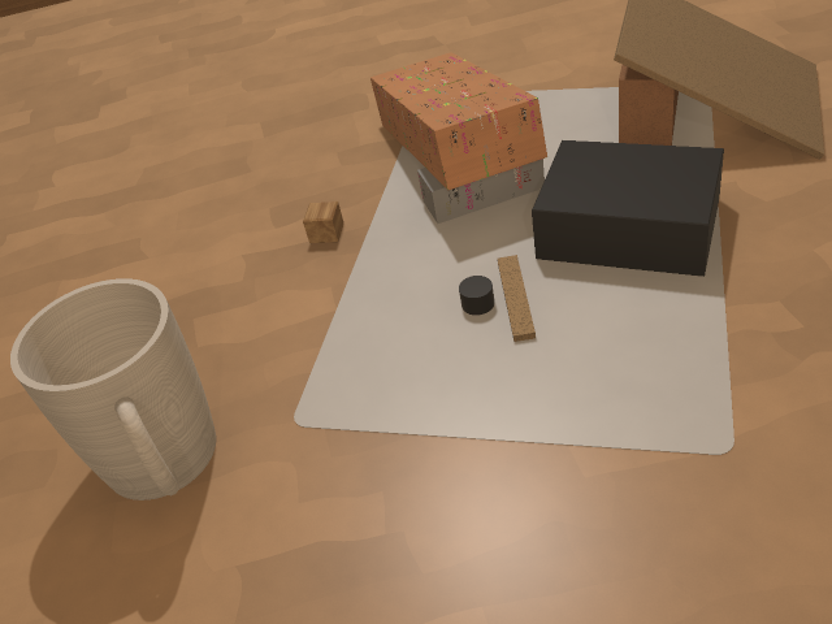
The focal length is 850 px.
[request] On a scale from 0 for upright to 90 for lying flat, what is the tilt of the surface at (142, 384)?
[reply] about 1°
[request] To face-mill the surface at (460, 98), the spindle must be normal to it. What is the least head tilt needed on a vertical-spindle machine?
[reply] about 13°
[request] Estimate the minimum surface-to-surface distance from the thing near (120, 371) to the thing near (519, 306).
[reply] about 20cm
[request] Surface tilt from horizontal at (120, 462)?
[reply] about 85°
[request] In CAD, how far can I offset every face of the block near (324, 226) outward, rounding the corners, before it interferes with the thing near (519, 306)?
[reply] about 13cm
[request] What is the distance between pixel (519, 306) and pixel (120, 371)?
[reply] about 27cm
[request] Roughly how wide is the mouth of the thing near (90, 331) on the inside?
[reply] about 8cm
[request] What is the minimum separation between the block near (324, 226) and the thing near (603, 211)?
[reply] about 16cm
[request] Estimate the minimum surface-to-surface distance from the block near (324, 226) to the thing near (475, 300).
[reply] about 13cm
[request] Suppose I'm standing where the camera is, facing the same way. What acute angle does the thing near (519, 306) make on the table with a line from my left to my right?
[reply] about 87°
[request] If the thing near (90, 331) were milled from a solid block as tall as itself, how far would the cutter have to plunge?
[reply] about 11cm
